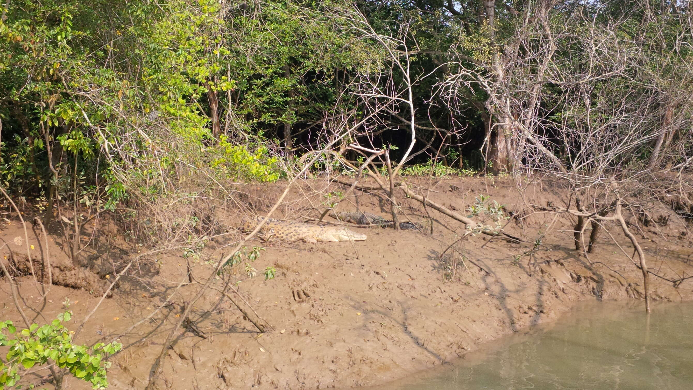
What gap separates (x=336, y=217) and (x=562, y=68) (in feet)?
17.2

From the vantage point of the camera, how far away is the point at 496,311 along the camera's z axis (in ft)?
24.1

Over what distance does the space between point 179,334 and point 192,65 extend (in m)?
2.85

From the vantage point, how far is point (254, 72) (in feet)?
36.1

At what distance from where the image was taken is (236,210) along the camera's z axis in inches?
290

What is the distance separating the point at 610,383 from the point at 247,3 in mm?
8111

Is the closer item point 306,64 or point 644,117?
point 644,117

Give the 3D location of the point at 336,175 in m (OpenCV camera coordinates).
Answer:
(-0.15, -0.27, 8.25)

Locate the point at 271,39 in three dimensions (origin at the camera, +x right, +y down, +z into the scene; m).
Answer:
(-1.34, -2.79, 10.66)

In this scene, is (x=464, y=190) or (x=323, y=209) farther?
(x=464, y=190)

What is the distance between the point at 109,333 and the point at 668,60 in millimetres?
8868

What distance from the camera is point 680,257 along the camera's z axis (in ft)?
31.5

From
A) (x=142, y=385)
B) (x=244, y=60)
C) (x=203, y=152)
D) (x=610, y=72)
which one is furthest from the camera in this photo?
(x=244, y=60)

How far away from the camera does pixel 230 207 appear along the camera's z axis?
293 inches

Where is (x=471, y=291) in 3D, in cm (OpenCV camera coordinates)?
(157, 122, 759)

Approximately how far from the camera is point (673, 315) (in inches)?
311

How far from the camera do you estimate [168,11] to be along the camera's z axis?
5.79 m

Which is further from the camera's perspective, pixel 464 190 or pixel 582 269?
pixel 464 190

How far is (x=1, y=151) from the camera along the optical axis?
20.0 ft

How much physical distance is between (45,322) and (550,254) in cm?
679

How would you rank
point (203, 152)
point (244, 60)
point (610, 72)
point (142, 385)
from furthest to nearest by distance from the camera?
point (244, 60) > point (610, 72) > point (203, 152) > point (142, 385)

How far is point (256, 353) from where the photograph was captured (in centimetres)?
561

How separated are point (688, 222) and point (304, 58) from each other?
7.79 meters
